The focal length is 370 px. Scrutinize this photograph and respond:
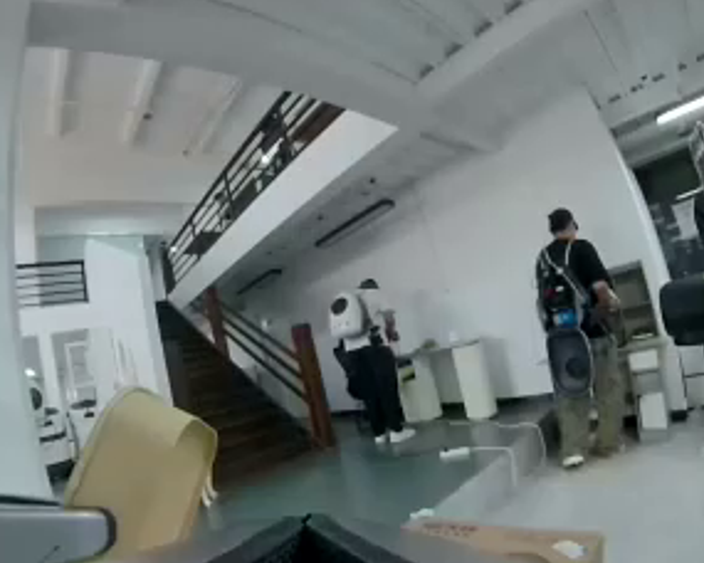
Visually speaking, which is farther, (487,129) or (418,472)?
(487,129)

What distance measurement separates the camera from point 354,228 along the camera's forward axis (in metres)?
4.116

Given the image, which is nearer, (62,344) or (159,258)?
(62,344)

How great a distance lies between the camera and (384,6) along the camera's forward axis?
6.204ft

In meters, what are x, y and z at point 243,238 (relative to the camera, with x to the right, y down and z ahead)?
(-1.269, -0.525, 4.291)

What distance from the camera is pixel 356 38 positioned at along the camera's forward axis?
6.824 feet

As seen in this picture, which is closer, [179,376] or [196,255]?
[179,376]

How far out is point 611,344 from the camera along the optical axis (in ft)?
7.785

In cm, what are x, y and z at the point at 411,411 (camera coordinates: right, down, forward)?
(62.4, 131.8, 367.2)

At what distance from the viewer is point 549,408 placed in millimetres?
2909

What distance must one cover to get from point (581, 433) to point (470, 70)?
8.319 ft

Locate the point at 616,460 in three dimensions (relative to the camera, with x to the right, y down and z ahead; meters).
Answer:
(1.825, 1.153, 2.104)

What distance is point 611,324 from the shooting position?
239.8 cm

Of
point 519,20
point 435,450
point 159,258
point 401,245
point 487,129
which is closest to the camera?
point 519,20

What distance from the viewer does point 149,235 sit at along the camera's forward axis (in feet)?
22.879

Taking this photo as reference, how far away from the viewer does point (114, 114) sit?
5.509 meters

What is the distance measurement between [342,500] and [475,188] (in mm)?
3072

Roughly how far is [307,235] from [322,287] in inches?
29.74

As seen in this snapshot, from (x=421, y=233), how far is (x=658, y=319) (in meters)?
2.419

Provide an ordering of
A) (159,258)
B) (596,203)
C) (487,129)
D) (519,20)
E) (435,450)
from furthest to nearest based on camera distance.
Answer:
(159,258)
(487,129)
(596,203)
(435,450)
(519,20)

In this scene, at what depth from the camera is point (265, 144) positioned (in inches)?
166.93

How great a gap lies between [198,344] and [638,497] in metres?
4.921

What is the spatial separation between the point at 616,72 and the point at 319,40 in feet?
8.837
